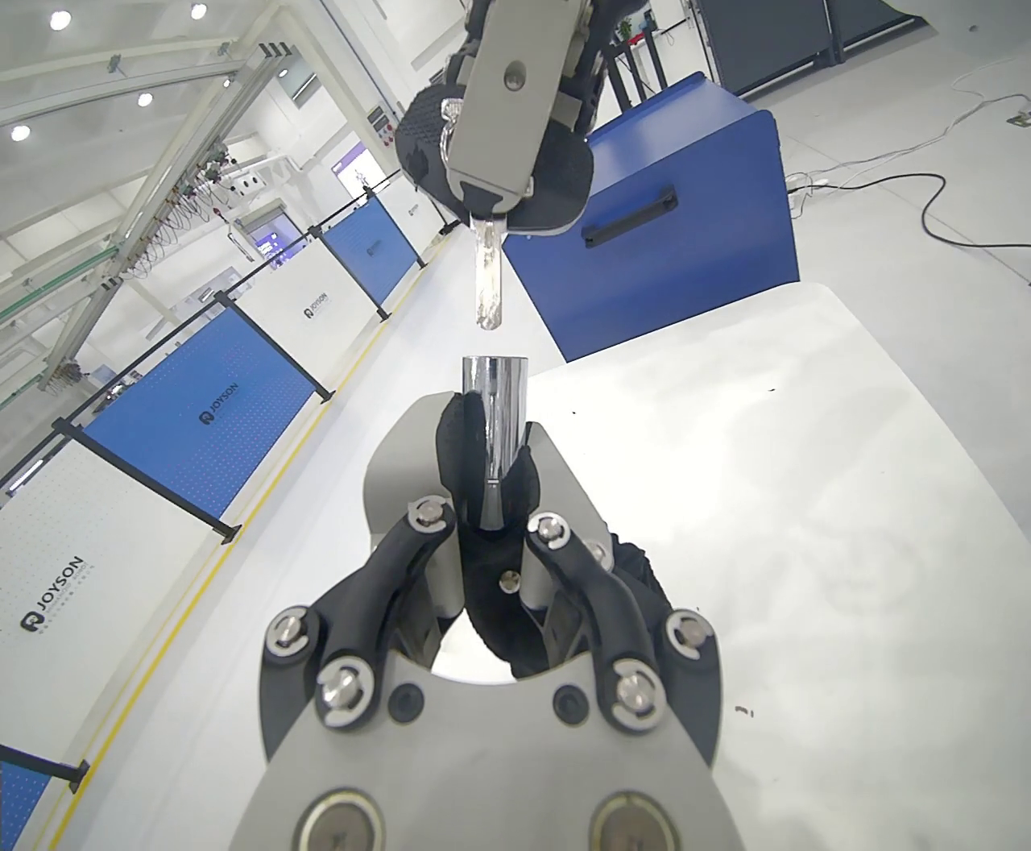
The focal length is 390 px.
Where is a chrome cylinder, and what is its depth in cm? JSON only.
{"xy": [492, 382], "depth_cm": 11.0}
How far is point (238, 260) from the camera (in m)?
4.97
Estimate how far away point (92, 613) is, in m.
1.99
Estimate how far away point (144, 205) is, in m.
4.55
